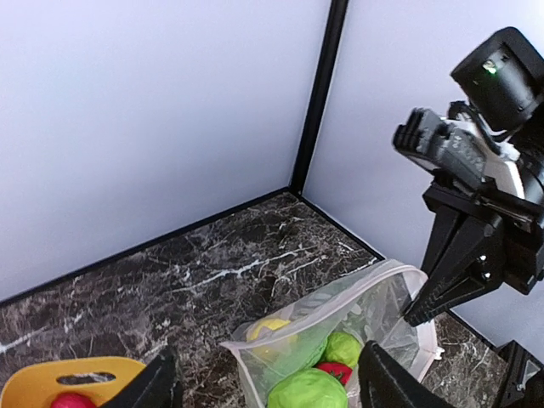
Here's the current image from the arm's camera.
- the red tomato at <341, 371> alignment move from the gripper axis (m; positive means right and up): 0.098, -0.251
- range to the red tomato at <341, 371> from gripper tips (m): 0.311
